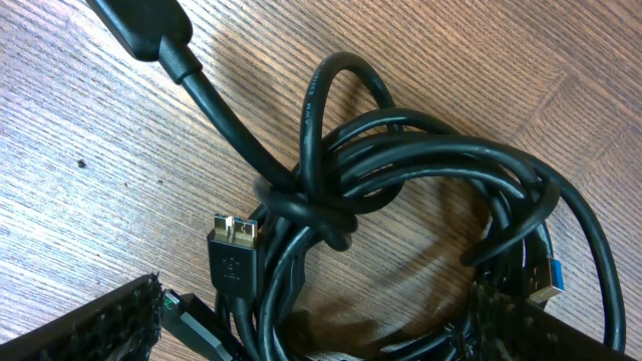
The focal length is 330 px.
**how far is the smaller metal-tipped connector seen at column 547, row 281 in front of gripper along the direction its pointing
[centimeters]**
1.3 centimeters

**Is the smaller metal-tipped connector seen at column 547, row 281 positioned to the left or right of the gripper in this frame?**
right

